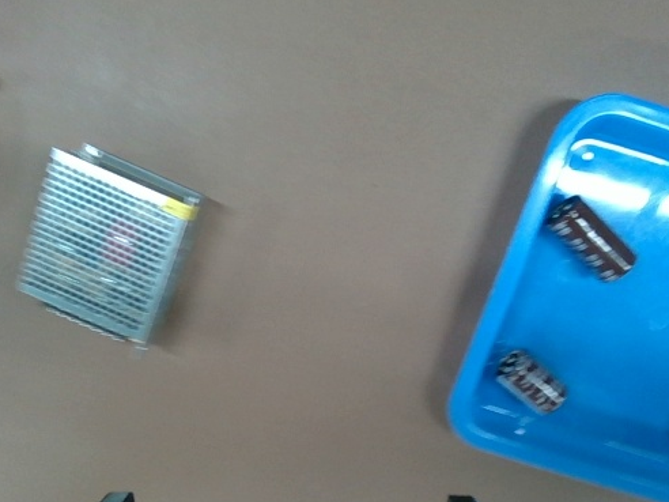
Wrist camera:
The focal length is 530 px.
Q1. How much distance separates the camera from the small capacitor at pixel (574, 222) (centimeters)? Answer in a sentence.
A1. Measured from the camera, the small capacitor at pixel (574, 222) is 35.6 centimeters away.

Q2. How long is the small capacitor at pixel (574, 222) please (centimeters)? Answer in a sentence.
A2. The true length of the small capacitor at pixel (574, 222), not its pixel size, is 6.5 centimeters.

